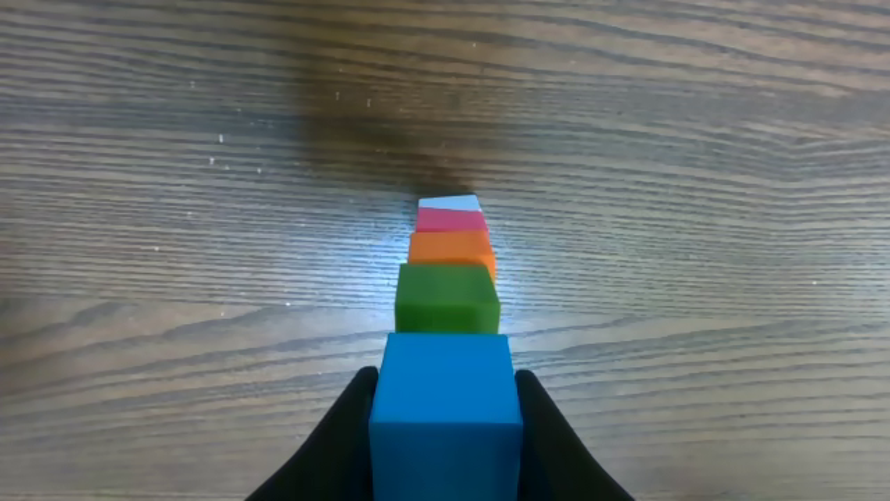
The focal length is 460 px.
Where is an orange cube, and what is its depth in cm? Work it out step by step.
Pixel: (447, 248)
Edges: (412, 239), (494, 257)
Size in pixels = sqrt((494 - 412)**2 + (257 - 239)**2) = 84 px
Real size ~ 2.7 cm
Depth = focal length * real size / size in pixels = 460 * 2.7 / 84 = 14.8 cm
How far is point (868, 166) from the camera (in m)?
0.209
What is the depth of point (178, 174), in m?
0.199
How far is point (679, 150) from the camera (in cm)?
20.3
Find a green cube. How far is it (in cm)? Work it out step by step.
Pixel: (447, 294)
Edges: (397, 297), (498, 300)
Size in pixels = sqrt((498 - 397)**2 + (300 - 297)**2) = 101 px
Real size ~ 2.5 cm
Depth = focal length * real size / size in pixels = 460 * 2.5 / 101 = 11.4 cm
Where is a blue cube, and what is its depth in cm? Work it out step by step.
Pixel: (447, 418)
Edges: (371, 416), (520, 416)
Size in pixels = 520 - 371 = 149 px
Real size ~ 2.5 cm
Depth = focal length * real size / size in pixels = 460 * 2.5 / 149 = 7.7 cm
